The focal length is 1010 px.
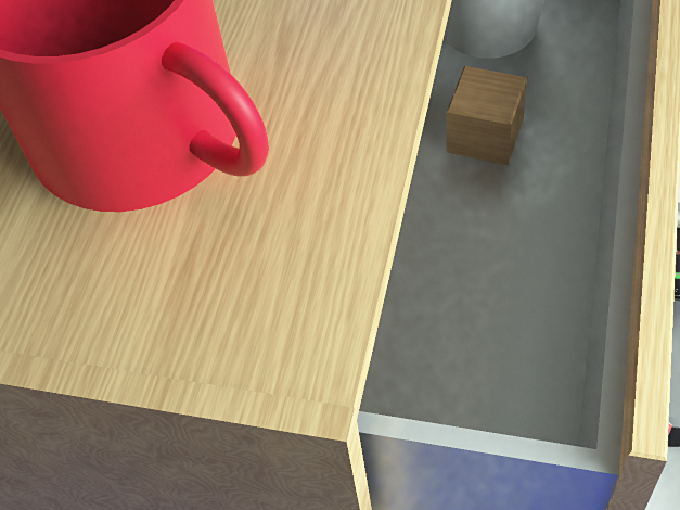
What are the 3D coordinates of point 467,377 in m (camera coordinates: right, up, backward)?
(0.060, -0.057, -0.472)

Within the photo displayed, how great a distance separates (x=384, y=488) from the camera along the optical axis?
39.8cm

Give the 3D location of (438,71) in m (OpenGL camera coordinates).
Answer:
(0.057, 0.107, -0.585)

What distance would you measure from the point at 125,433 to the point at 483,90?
0.898 feet

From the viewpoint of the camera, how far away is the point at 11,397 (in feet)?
1.141

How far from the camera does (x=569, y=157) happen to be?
1.773 ft

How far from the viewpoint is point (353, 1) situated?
1.417 ft

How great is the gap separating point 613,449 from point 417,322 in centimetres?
15.9

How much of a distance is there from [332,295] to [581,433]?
0.495 ft

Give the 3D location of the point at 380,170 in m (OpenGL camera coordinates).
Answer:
(0.015, 0.031, -0.378)

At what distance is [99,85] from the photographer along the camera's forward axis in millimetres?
324

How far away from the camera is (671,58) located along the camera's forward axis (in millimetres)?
416

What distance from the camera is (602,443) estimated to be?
13.69 inches

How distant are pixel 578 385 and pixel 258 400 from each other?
194 mm

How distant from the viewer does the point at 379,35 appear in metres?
0.419

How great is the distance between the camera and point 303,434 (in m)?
0.319

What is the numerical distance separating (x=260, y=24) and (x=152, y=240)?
0.380 feet
